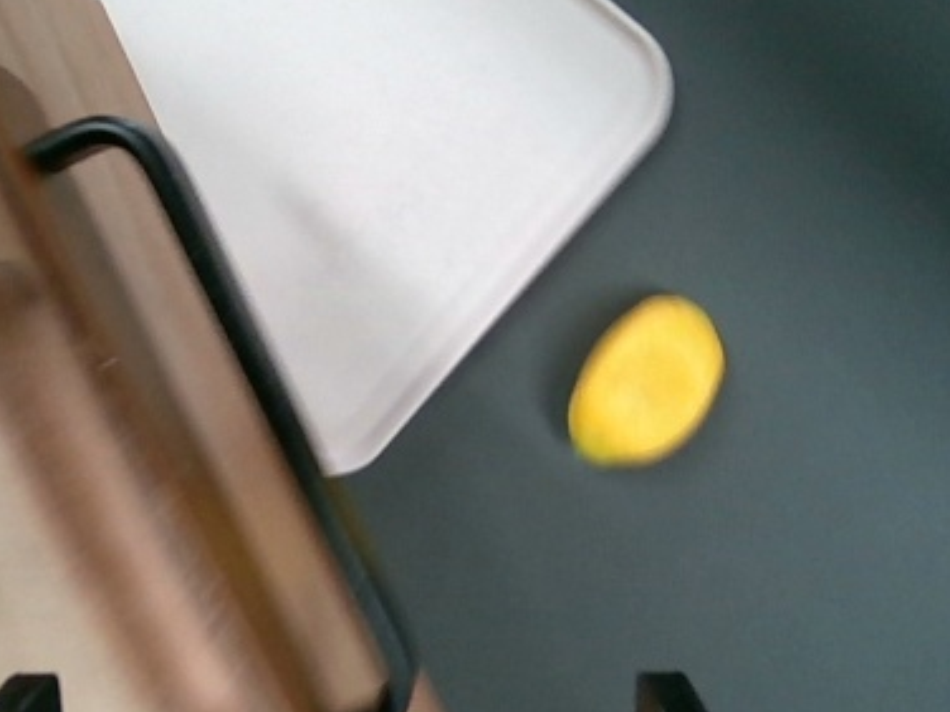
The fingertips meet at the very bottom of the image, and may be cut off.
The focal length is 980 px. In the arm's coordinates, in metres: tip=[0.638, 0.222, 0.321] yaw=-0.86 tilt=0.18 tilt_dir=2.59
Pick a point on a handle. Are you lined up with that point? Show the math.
Handle: at (54, 152)
Where the gripper would land: (499, 340)
Offset right in the picture ~ -0.086 m
Offset up in the picture ~ 0.087 m
Picture right, in the arm's axes = (cos(yaw), sin(yaw)) = (cos(-0.86), sin(-0.86)) = (0.652, -0.758)
Picture up, in the arm's axes = (-sin(yaw), cos(yaw)) = (0.758, 0.652)
Move = offset right * picture right + offset up * picture up = -0.086 * (0.652, -0.758) + 0.087 * (0.758, 0.652) = (0.010, 0.122) m
New position = tip + move = (0.638, 0.222) + (0.010, 0.122) = (0.648, 0.344) m
Distance to move = sqrt(0.010**2 + 0.122**2) = 0.122 m
Lined up (within 0.02 m)? 0.122 >= 0.02, so no
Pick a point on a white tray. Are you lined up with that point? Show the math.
White tray: at (397, 97)
Where the gripper would land: (499, 340)
Offset right in the picture ~ -0.049 m
Offset up in the picture ~ 0.118 m
Picture right, in the arm's axes = (cos(yaw), sin(yaw)) = (cos(-0.86), sin(-0.86)) = (0.652, -0.758)
Picture up, in the arm's axes = (-sin(yaw), cos(yaw)) = (0.758, 0.652)
Move = offset right * picture right + offset up * picture up = -0.049 * (0.652, -0.758) + 0.118 * (0.758, 0.652) = (0.057, 0.114) m
New position = tip + move = (0.638, 0.222) + (0.057, 0.114) = (0.695, 0.336) m
Distance to move = sqrt(0.057**2 + 0.114**2) = 0.127 m
Lined up (within 0.02 m)? 0.127 >= 0.02, so no
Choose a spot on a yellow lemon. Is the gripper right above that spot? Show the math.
Yellow lemon: at (650, 379)
Where the gripper would land: (499, 340)
Offset right in the picture ~ 0.071 m
Offset up in the picture ~ -0.011 m
Picture right, in the arm's axes = (cos(yaw), sin(yaw)) = (cos(-0.86), sin(-0.86)) = (0.652, -0.758)
Picture up, in the arm's axes = (-sin(yaw), cos(yaw)) = (0.758, 0.652)
Move = offset right * picture right + offset up * picture up = 0.071 * (0.652, -0.758) + (-0.011) * (0.758, 0.652) = (0.038, -0.061) m
New position = tip + move = (0.638, 0.222) + (0.038, -0.061) = (0.676, 0.161) m
Distance to move = sqrt(0.038**2 + (-0.061)**2) = 0.072 m
Lined up (within 0.02 m)? 0.072 >= 0.02, so no
